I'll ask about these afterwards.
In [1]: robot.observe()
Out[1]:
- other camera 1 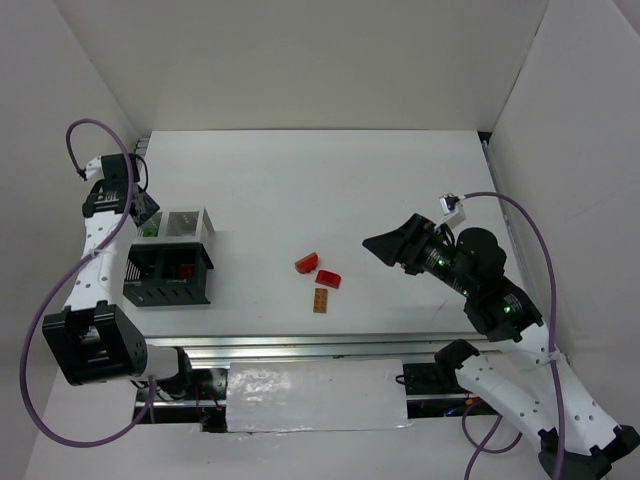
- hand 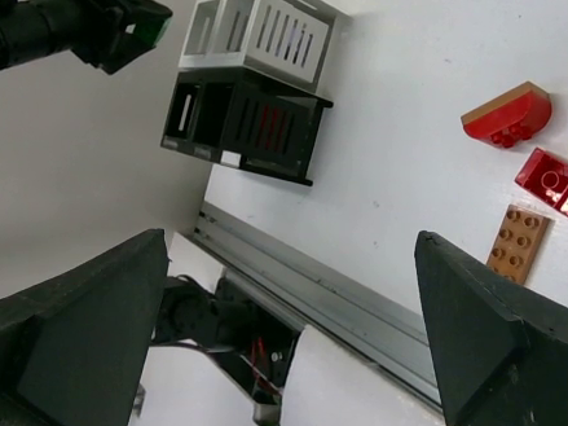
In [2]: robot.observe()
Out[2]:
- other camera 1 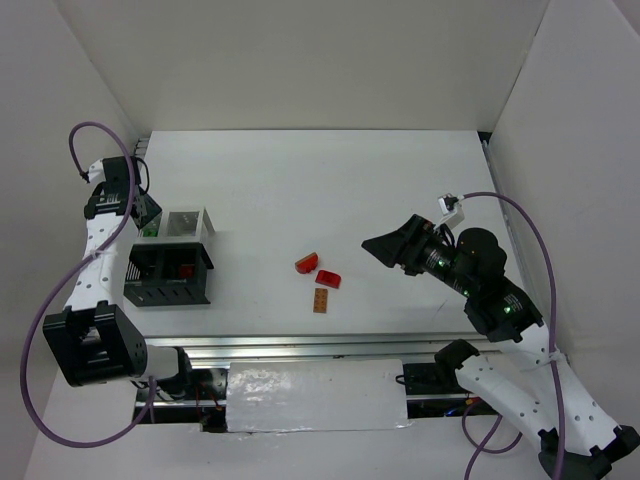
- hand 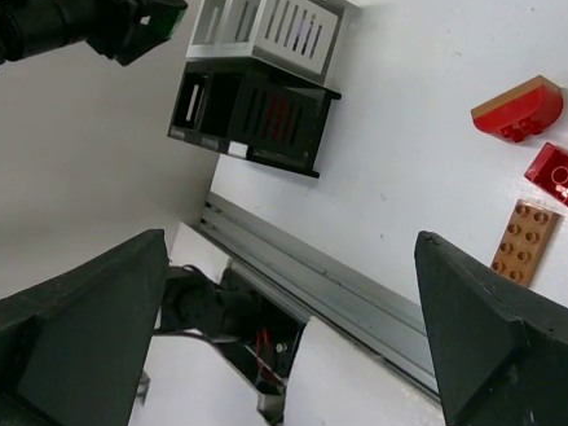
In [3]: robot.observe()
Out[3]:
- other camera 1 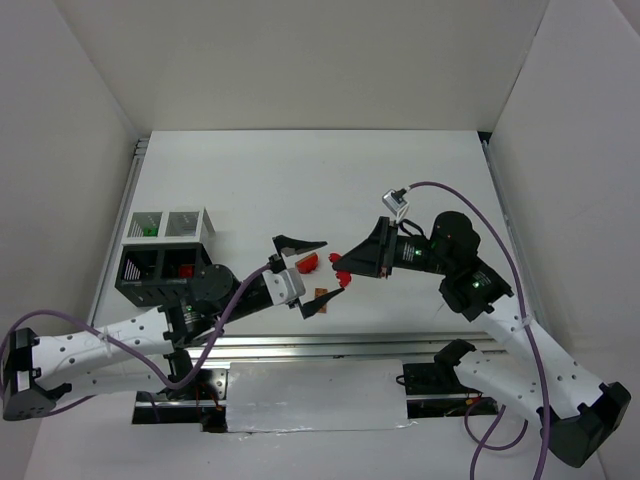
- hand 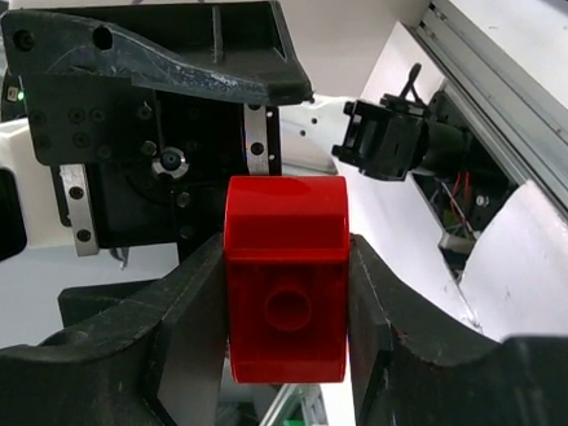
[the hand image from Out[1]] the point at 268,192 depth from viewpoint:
0.699 m
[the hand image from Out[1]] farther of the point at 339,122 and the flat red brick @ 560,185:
The point at 339,122
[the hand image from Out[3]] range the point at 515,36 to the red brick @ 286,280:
0.511 m
